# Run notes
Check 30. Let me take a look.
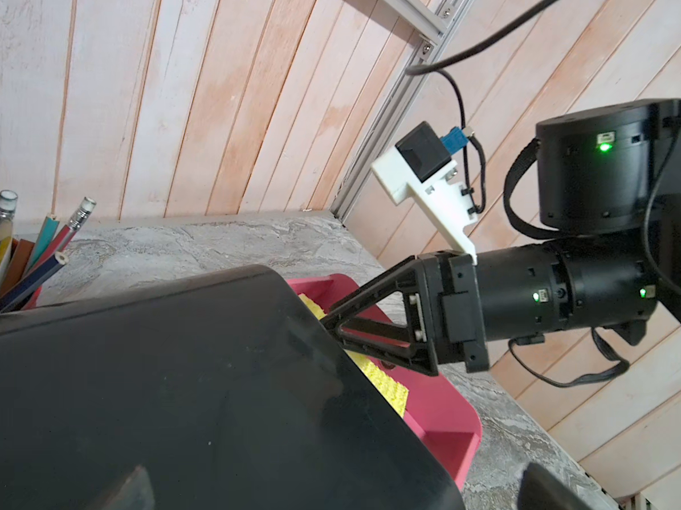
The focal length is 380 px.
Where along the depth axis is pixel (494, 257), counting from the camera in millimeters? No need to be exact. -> Approximately 232 millimetres.
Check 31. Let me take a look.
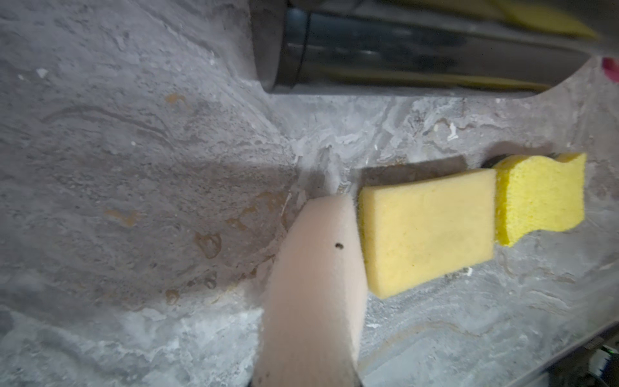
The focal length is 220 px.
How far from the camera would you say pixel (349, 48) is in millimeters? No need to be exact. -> Estimated at 81 millimetres.
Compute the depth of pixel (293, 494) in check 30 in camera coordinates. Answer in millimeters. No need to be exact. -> It's 141 millimetres away.
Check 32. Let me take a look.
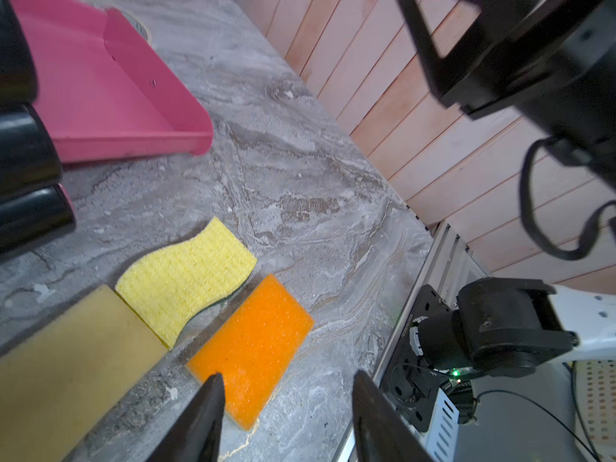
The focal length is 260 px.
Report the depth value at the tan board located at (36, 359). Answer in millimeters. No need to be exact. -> Its depth is about 148 millimetres.
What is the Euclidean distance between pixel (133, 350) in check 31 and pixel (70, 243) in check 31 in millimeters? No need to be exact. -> I'd say 62 millimetres.
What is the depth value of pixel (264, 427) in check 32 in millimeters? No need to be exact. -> Roughly 220 millimetres.
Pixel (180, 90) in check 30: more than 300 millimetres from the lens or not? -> Yes.
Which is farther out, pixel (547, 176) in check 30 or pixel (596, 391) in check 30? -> Pixel (596, 391) in check 30 is farther.
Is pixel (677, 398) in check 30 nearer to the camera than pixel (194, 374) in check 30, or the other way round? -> The nearer one is pixel (194, 374) in check 30.
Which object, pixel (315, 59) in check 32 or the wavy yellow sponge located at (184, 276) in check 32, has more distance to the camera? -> Pixel (315, 59) in check 32 is farther.
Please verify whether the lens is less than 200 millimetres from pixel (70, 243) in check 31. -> Yes.
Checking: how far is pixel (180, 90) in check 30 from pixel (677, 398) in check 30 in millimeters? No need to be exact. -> Around 807 millimetres, point to point.
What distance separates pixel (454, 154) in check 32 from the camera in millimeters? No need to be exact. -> 530 millimetres from the camera.
